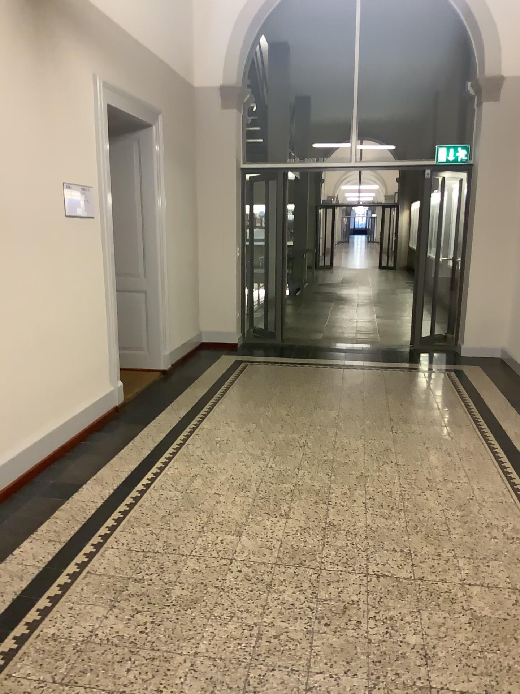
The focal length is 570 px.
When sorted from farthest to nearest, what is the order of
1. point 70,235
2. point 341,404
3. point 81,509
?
point 341,404 > point 70,235 > point 81,509

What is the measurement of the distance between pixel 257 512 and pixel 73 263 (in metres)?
2.07

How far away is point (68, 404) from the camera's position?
386 cm

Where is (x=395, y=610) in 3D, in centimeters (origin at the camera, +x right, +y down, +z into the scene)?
(54, 106, 226)

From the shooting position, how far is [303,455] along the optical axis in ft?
12.3

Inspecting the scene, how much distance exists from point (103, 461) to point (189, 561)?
1.29m

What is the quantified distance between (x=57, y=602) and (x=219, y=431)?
2.00m

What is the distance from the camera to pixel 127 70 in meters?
4.68

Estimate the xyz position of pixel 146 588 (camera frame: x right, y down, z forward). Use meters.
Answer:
(-0.47, 1.03, 2.37)

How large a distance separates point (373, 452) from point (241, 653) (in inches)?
77.8

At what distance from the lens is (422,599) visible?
2322 millimetres

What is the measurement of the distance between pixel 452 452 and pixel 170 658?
2416mm

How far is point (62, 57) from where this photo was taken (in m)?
3.68

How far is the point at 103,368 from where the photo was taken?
4.44 metres

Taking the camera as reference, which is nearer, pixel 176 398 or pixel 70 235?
pixel 70 235

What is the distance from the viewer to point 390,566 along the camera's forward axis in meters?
2.53

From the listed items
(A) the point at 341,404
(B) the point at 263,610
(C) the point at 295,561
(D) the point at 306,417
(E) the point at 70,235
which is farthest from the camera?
(A) the point at 341,404

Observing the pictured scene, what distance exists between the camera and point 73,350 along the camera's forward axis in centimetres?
392

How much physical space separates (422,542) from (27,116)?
3116 mm

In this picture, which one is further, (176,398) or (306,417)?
(176,398)

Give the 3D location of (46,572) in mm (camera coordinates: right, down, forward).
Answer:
(-915, 999, 2471)

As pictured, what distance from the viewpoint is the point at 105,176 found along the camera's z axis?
435 cm

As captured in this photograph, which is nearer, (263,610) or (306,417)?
(263,610)
